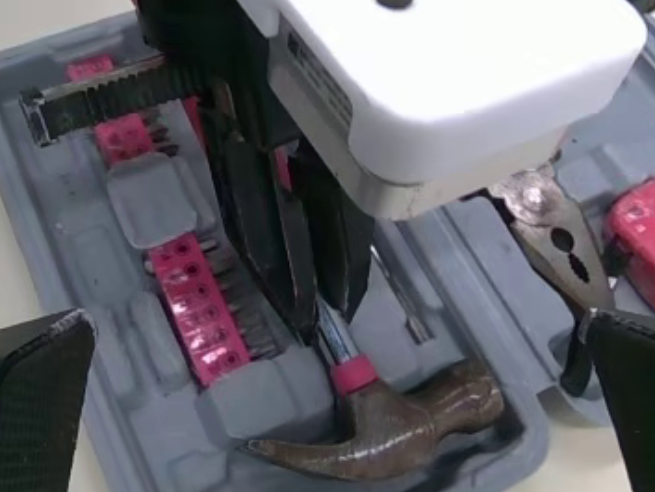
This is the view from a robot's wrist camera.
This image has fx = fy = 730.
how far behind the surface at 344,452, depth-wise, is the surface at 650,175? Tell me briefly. 5.8 centimeters farther.
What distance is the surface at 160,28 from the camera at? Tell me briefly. Around 15.6 centimeters.
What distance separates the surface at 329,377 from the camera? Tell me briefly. 20.8 centimeters.
